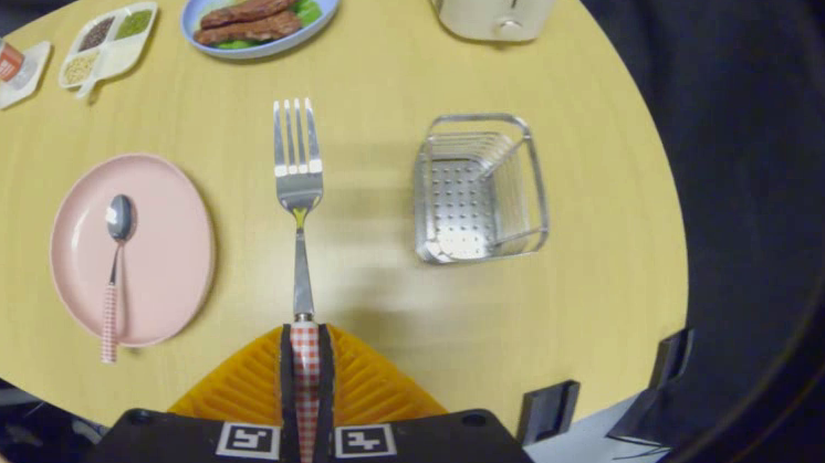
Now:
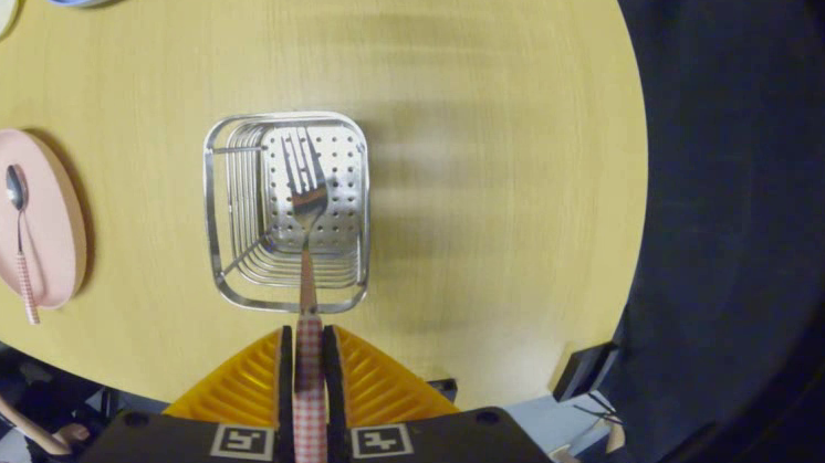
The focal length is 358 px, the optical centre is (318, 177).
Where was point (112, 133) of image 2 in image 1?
[257, 171]
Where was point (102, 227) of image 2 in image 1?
[228, 266]
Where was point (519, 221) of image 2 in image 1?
[599, 229]
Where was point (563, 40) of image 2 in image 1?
[597, 99]
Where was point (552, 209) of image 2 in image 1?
[618, 218]
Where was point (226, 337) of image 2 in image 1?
hidden
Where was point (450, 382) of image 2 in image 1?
[571, 387]
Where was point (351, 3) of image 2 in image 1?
[460, 80]
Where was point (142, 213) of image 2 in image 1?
[283, 246]
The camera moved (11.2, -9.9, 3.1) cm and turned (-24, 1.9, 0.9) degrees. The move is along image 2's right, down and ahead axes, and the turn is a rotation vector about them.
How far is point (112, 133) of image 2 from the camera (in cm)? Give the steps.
In image 1: (257, 171)
Lens distortion: too large to triangulate
Depth by eye ≈ 27.7 cm
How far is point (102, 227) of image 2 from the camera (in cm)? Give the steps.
In image 1: (228, 266)
Lens distortion: too large to triangulate
Depth by eye ≈ 29.1 cm
